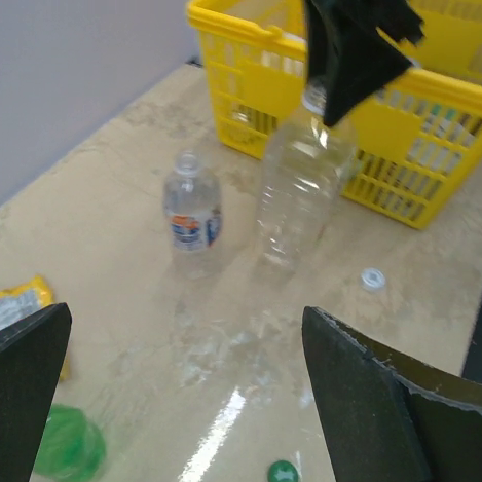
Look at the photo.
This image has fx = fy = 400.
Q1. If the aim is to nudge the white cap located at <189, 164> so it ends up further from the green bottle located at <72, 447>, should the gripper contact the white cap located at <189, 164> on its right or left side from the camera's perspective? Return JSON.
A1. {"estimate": "left"}

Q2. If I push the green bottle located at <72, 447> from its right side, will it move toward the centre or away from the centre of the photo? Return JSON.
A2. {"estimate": "away from the centre"}

